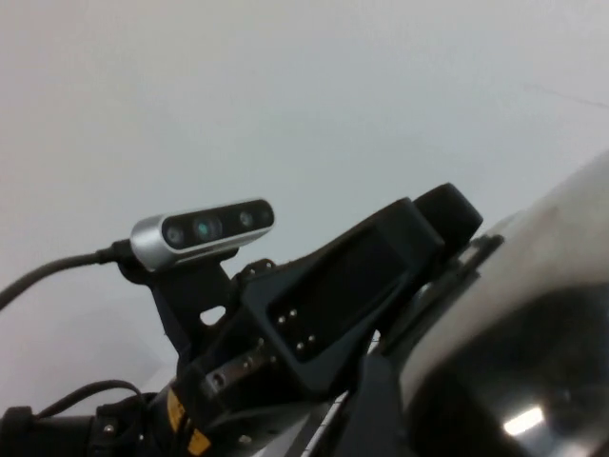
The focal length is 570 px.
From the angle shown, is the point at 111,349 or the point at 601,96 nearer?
the point at 601,96

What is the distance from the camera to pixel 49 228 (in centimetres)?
69.5

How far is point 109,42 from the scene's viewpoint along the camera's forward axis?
1.966ft

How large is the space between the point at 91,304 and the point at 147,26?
0.323m

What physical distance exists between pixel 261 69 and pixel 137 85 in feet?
0.456

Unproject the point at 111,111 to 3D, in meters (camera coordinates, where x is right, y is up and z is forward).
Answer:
(-0.203, 0.136, 0.634)

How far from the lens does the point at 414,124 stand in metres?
0.572

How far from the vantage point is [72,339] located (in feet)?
2.285

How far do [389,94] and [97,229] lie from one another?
379 mm

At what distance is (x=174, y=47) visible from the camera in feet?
1.940

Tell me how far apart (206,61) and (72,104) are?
160 millimetres

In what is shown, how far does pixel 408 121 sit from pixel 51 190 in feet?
1.358

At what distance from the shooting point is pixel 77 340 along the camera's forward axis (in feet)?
2.289

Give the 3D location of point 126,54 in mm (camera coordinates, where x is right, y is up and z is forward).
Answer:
(-178, 189, 604)

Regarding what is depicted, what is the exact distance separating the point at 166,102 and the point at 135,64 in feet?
0.160

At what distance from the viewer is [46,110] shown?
634mm

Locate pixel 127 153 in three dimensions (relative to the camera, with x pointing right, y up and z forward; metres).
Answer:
(-0.192, 0.093, 0.653)

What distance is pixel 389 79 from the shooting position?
1.837ft

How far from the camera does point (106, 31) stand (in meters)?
0.595

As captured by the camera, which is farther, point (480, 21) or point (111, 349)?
point (111, 349)
